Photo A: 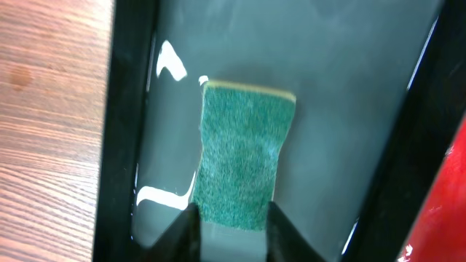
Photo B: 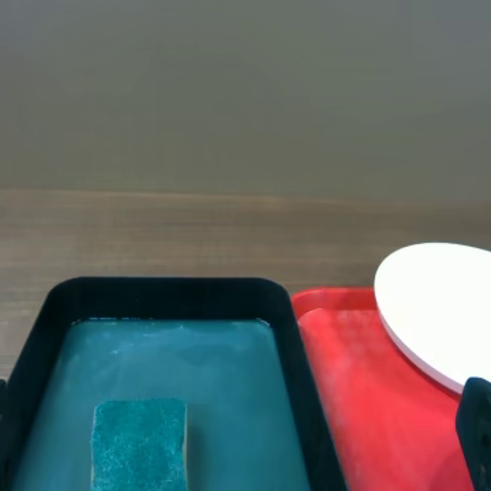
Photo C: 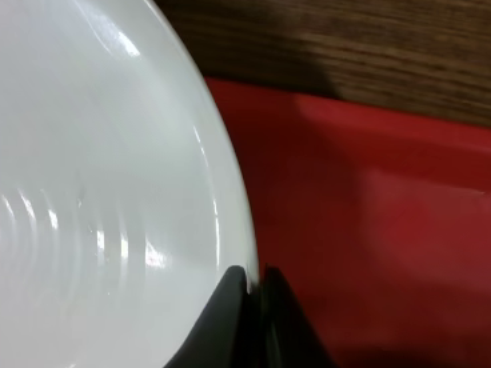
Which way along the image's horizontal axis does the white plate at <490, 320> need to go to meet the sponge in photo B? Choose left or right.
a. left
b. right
a
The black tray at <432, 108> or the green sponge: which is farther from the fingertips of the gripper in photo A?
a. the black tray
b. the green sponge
a
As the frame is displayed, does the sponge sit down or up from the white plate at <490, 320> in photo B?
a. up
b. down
b
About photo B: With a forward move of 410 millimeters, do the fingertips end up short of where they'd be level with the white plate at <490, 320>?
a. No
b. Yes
a
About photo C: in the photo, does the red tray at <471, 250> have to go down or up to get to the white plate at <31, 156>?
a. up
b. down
a
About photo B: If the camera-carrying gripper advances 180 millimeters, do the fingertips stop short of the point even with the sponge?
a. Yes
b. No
b
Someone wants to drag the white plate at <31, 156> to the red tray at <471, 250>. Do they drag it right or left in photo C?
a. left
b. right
b
